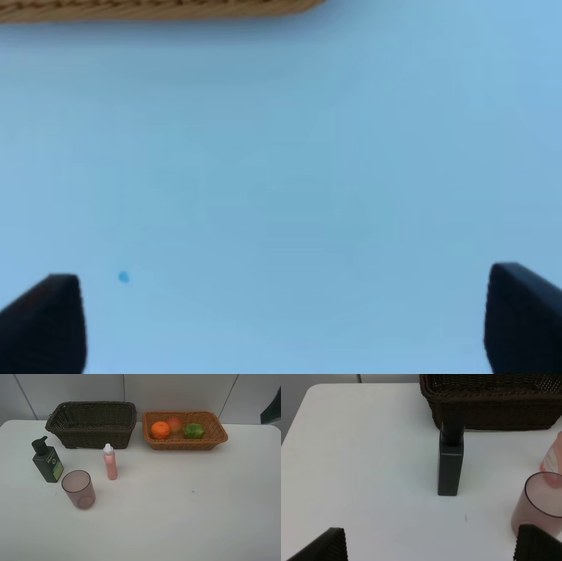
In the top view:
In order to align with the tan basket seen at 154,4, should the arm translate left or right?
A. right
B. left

B.

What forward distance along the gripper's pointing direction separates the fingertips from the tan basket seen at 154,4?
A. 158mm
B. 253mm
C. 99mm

B.

